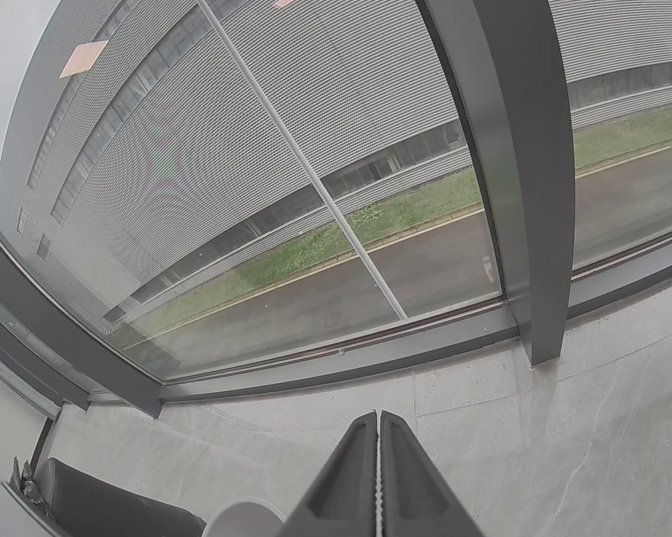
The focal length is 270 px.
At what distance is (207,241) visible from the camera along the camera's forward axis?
545 millimetres

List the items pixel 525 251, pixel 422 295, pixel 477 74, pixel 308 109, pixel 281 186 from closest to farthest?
pixel 477 74, pixel 525 251, pixel 308 109, pixel 281 186, pixel 422 295

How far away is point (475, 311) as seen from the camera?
560 mm

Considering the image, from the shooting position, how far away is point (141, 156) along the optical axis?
1.408ft

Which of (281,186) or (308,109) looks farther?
(281,186)

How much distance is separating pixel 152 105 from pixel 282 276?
1.332 ft

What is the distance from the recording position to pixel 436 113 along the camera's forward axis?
0.336 metres

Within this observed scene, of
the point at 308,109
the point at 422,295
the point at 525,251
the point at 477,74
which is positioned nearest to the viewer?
the point at 477,74

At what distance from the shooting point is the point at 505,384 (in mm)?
456

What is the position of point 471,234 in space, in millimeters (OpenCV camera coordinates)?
(247, -63, 459)

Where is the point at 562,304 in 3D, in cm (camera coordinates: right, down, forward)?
(33.8, 5.5, 32.1)

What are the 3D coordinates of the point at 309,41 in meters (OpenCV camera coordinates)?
(-0.043, -0.298, 0.297)

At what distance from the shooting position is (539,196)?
0.227 meters

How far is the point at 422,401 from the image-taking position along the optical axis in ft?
1.759

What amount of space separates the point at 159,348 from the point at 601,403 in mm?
1267

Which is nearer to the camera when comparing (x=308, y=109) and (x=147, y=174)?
(x=308, y=109)

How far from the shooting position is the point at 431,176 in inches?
15.78

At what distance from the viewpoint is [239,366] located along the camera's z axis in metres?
0.869

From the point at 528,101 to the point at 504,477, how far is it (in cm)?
55.7

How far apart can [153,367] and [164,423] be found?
240mm

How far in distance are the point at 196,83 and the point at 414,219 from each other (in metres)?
0.417

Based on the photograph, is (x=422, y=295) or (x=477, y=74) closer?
(x=477, y=74)

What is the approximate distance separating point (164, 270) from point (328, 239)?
1.401 ft
